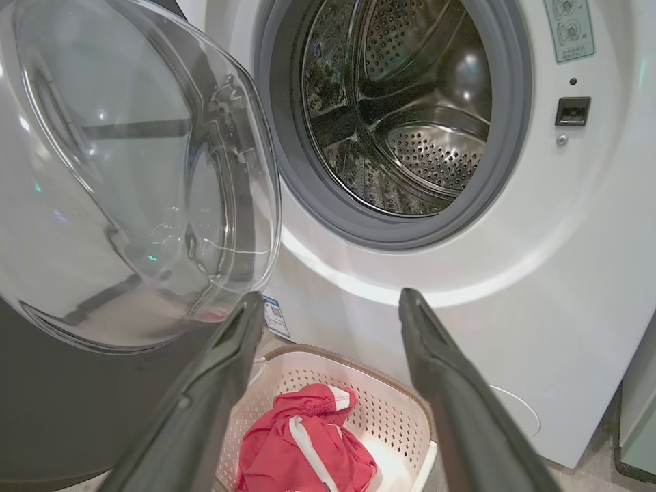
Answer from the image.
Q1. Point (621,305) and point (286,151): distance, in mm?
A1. 426 mm

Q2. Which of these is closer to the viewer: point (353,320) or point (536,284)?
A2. Point (536,284)

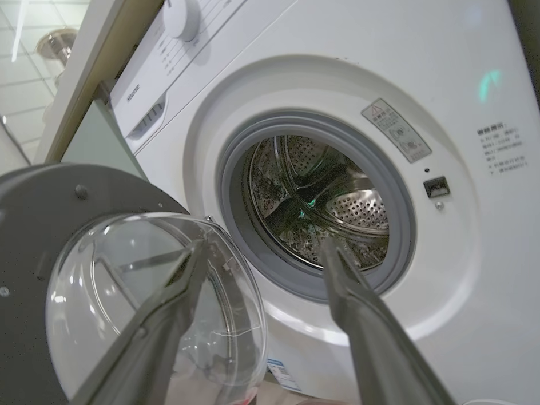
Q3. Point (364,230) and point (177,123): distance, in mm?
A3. 549 mm

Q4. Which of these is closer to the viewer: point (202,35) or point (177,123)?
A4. Point (202,35)

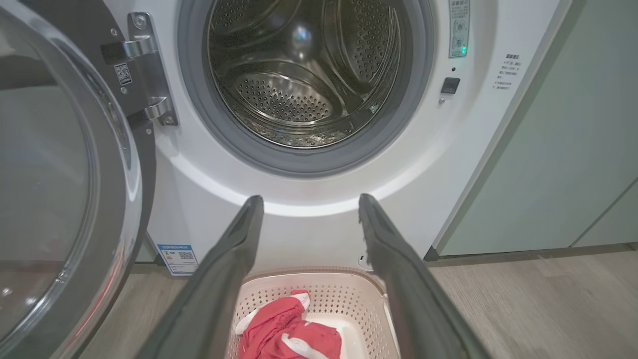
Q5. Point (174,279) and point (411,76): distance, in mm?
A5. 678 mm

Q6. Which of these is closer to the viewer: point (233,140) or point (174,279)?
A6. Point (233,140)

